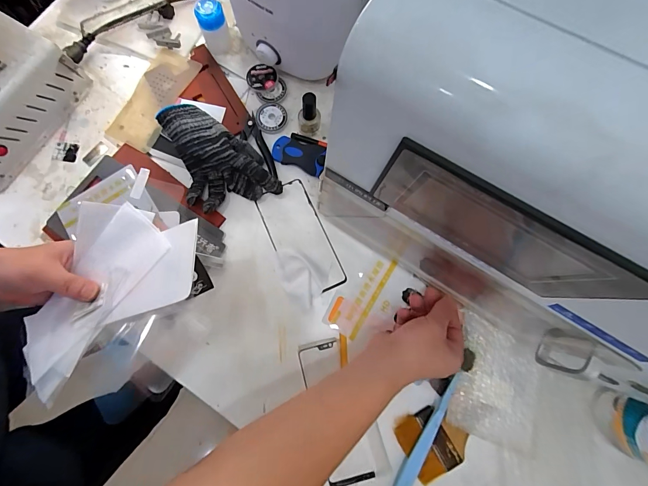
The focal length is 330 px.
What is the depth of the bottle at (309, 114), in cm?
45.4
